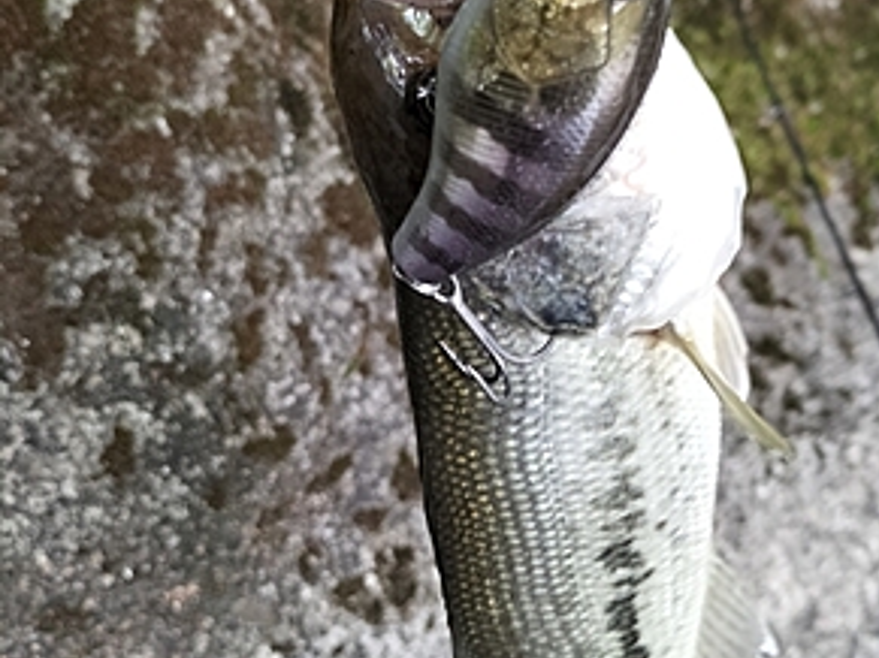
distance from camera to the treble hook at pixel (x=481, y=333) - 29.5 cm
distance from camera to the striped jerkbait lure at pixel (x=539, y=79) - 25.1 cm
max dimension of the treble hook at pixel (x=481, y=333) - 2.5 cm
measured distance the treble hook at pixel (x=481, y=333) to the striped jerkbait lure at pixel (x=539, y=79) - 5.6 cm
